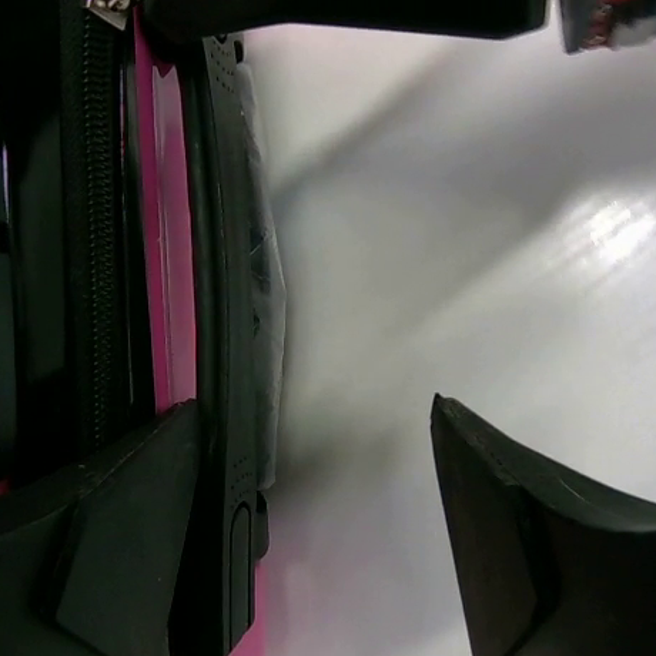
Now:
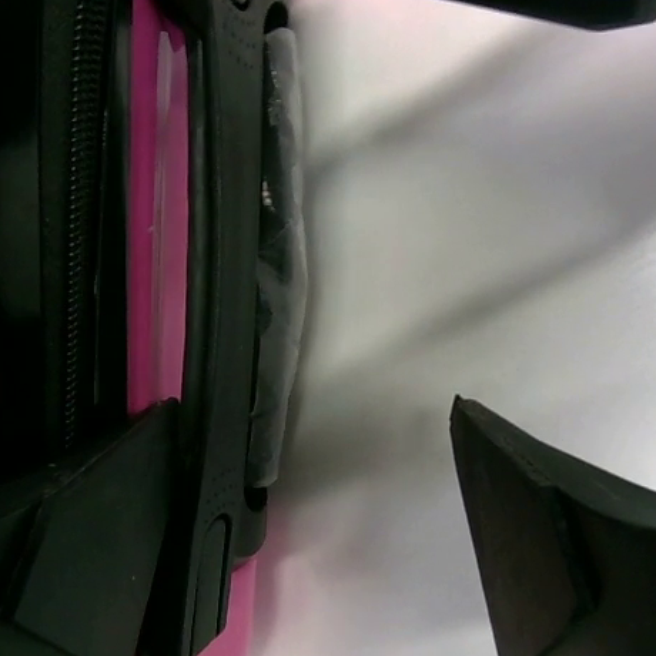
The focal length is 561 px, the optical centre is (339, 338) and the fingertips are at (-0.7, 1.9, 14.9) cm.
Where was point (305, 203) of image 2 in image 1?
[275, 222]
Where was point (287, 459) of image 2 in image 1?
[280, 467]
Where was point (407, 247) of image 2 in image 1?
[363, 258]
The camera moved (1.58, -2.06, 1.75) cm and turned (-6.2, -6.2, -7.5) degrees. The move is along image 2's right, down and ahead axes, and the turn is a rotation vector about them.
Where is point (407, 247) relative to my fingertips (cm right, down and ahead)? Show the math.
Match in image 1: (363, 258)
Lens distortion: small
With the camera's turn undone = (363, 258) rotated by (6.2, 6.2, 7.5) degrees = (440, 202)
Shift in y = 202 - 247 = -45 px
Pixels from centre = 202 - 338 = -136 px
Depth = (focal length * move down - pixels from centre * move ahead) / shift = (561 * (-2.06) - (-136) * 1.75) / (-45) = (-1155.66 - (-238)) / (-45) = -917.66 / (-45) = 20.4 cm
Right of the camera = (x - centre x) * depth / focal length = (407 - 339) * 20.4 / 561 = 2.5 cm
Down from the camera = (y - centre y) * depth / focal length = (247 - 338) * 20.4 / 561 = -3.3 cm
From the fingertips = (right, down, depth) - fingertips = (2.5, -3.3, 20.4) - (-0.7, 1.9, 14.9) = (3.2, -5.2, 5.5) cm
Between the fingers? no
